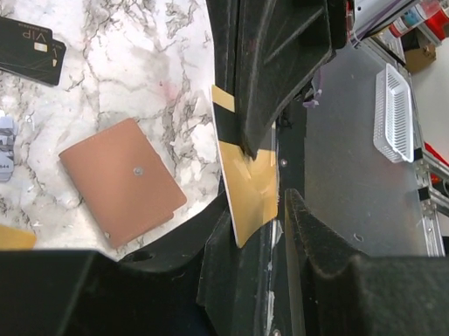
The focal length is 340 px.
gripper opening for the tan card holder @ 127,188: 3 in
